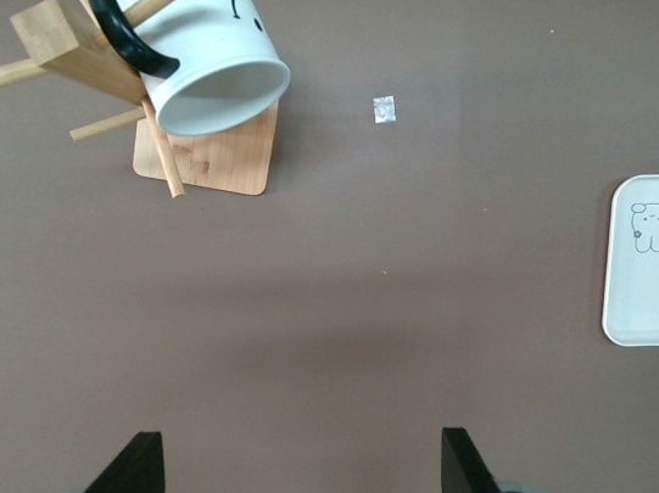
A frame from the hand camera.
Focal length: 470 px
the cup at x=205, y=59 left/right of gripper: left
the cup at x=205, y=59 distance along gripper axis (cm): 12.4
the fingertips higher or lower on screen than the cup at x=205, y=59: lower
